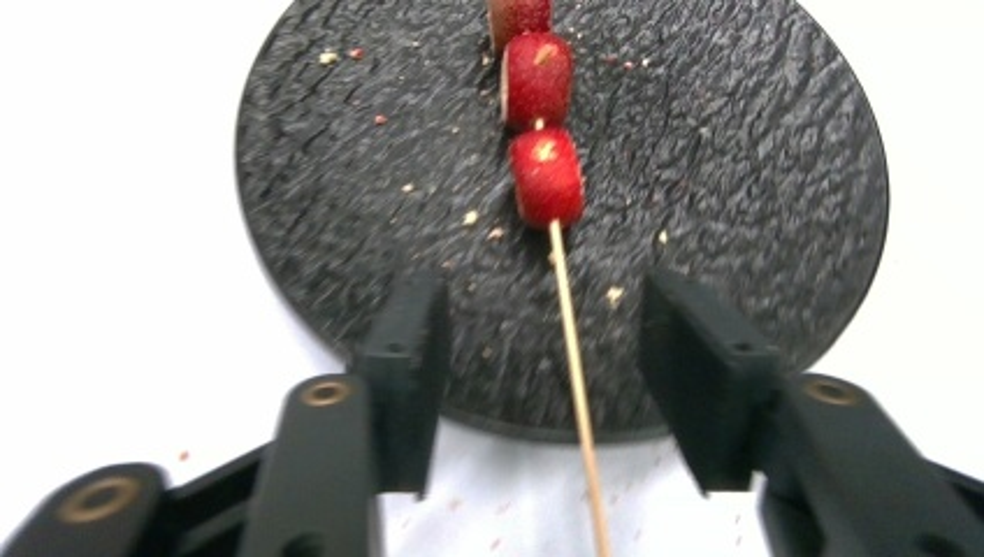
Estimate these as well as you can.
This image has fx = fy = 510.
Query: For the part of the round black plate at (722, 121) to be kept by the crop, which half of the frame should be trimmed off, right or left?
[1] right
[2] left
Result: 2
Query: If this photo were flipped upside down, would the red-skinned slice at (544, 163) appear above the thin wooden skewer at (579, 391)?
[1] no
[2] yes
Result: 1
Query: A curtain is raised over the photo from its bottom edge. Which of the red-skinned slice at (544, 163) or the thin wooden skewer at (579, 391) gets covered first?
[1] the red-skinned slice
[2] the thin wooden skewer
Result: 2
